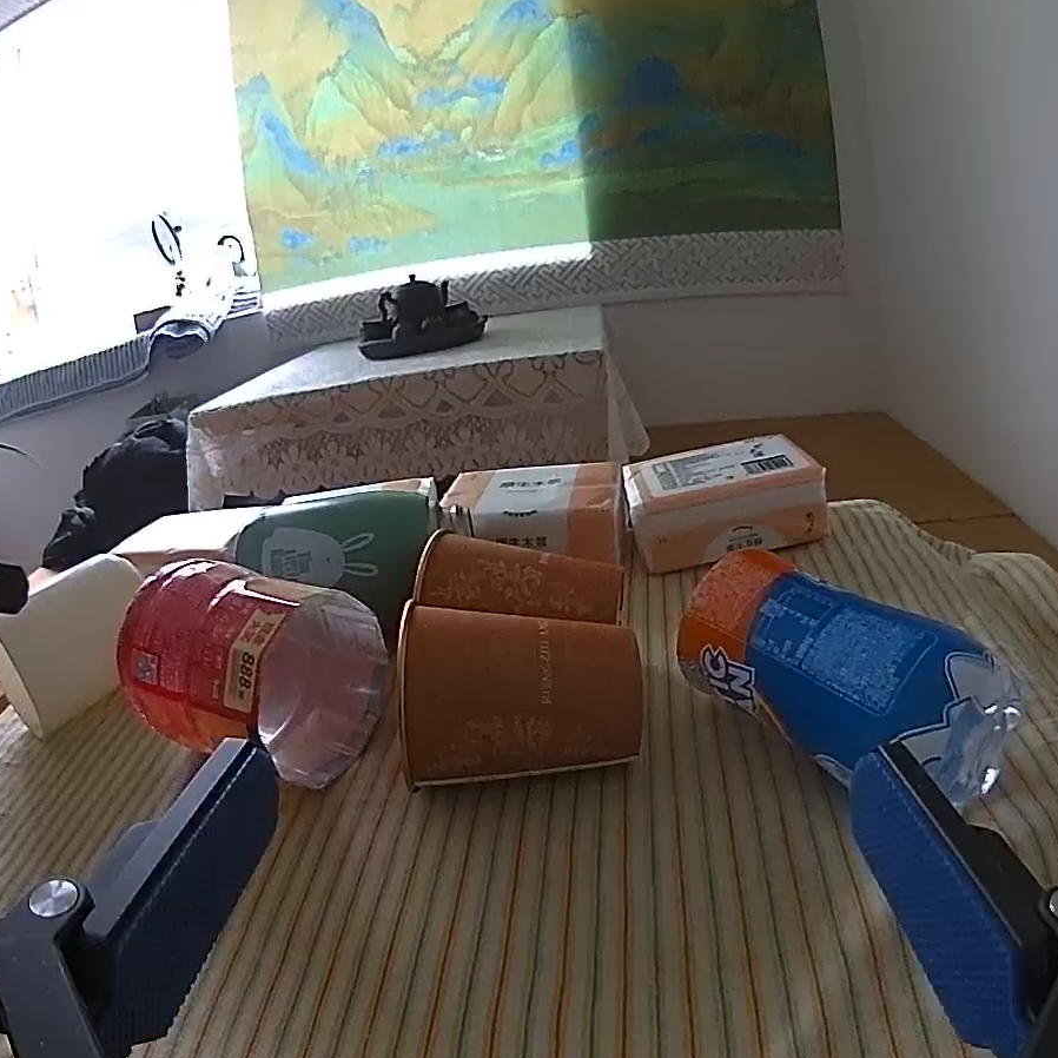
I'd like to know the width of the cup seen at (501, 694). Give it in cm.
5.8 cm
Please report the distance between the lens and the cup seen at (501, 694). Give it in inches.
9.6 in
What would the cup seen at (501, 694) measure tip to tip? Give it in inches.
3.3 in
